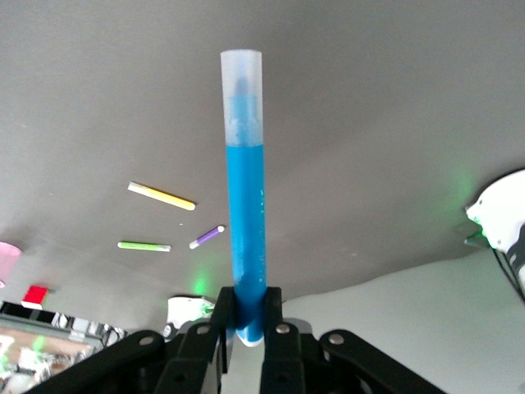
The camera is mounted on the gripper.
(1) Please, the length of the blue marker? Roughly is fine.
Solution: 14 centimetres
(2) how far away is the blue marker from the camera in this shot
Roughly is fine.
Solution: 12 centimetres
